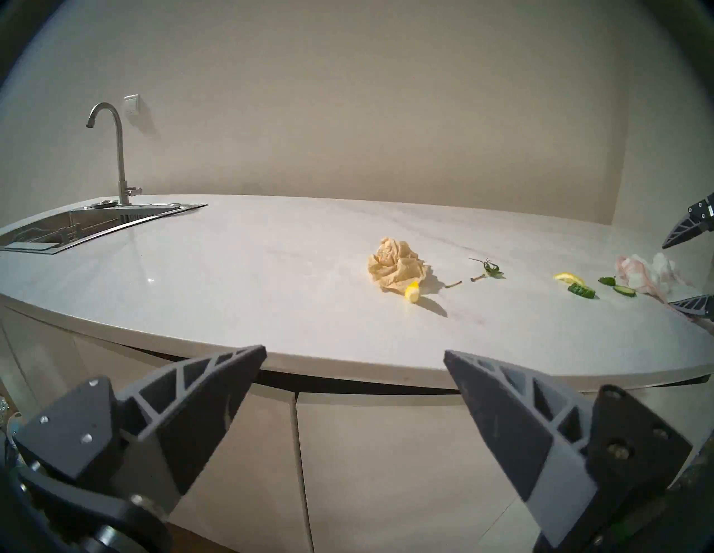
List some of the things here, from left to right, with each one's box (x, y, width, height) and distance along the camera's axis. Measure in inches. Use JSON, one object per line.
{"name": "metal faucet", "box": [86, 102, 56, 103], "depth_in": 26.9}
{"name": "white wall socket", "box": [123, 94, 16, 21], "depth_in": 36.9}
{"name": "crumpled beige paper", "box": [367, 237, 60, 57], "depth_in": 10.5}
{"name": "yellow lemon piece", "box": [404, 281, 16, 22], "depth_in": 9.0}
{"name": "yellow lemon piece", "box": [554, 272, 32, 15], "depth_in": 11.7}
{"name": "cucumber slice", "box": [568, 283, 27, 16], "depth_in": 10.4}

